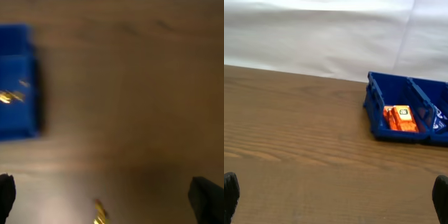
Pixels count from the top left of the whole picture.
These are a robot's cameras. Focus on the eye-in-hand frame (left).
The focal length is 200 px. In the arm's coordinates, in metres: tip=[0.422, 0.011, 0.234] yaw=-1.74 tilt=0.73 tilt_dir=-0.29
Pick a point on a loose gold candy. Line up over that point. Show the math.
Loose gold candy: at (101, 215)
Going straight down, the gripper lands at: (89, 165)
Offset right in the image ≈ 0.022 m
Offset up in the image ≈ -0.077 m
Image right, in the arm's axes = (cos(yaw), sin(yaw)) = (cos(-1.74), sin(-1.74)) = (-0.168, -0.986)
Image up, in the arm's axes = (-sin(yaw), cos(yaw)) = (0.986, -0.168)
Move = offset right * image right + offset up * image up = 0.022 * (-0.168, -0.986) + (-0.077) * (0.986, -0.168) = (-0.080, -0.009) m
Goal = tip + move = (0.422, 0.011) + (-0.080, -0.009) = (0.342, 0.002) m
Length of the move = sqrt((-0.080)^2 + (-0.009)^2) = 0.081 m
Lined up already (within 0.02 m)? 0.081 >= 0.02, so no
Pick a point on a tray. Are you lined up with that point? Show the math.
Tray: at (17, 118)
Going straight down, the gripper lands at: (89, 165)
Offset right in the image ≈ -0.122 m
Offset up in the image ≈ 0.073 m
Image right, in the arm's axes = (cos(yaw), sin(yaw)) = (cos(-1.74), sin(-1.74)) = (-0.168, -0.986)
Image up, in the arm's axes = (-sin(yaw), cos(yaw)) = (0.986, -0.168)
Move = offset right * image right + offset up * image up = -0.122 * (-0.168, -0.986) + 0.073 * (0.986, -0.168) = (0.092, 0.108) m
Goal = tip + move = (0.422, 0.011) + (0.092, 0.108) = (0.514, 0.119) m
Length of the move = sqrt(0.092^2 + 0.108^2) = 0.142 m
Lined up (within 0.02 m)? 0.142 >= 0.02, so no
